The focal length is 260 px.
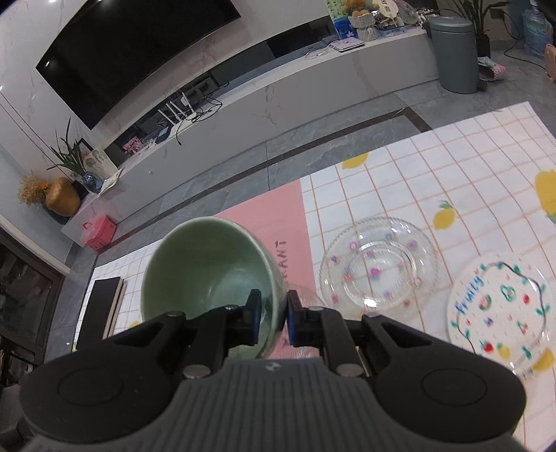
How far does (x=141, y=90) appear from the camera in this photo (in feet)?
4.40

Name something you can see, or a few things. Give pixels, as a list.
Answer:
- painted plate (500,306)
- glass plate (377,262)

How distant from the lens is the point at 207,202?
4.495ft

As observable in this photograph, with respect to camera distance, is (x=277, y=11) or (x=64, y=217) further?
(x=64, y=217)

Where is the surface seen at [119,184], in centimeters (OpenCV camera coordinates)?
(-108.4, -34.3, 158.0)

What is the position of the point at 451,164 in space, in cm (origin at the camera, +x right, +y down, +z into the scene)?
(28.1, -10.8, 33.7)

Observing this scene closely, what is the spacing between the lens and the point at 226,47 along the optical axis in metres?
1.21

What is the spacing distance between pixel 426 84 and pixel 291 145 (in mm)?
883

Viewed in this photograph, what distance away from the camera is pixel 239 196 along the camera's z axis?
1260 millimetres

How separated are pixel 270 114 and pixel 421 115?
0.79 m

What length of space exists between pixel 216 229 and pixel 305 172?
3.404ft

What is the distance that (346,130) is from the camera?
117.6cm

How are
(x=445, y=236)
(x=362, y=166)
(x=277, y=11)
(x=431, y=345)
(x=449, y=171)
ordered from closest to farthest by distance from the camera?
(x=431, y=345) → (x=445, y=236) → (x=449, y=171) → (x=362, y=166) → (x=277, y=11)

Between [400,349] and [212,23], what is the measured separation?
1511mm

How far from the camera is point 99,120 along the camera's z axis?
1342 millimetres

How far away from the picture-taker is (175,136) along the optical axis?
53.98 inches

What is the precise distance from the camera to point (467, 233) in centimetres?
27.1

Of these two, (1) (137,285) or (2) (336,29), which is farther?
(2) (336,29)
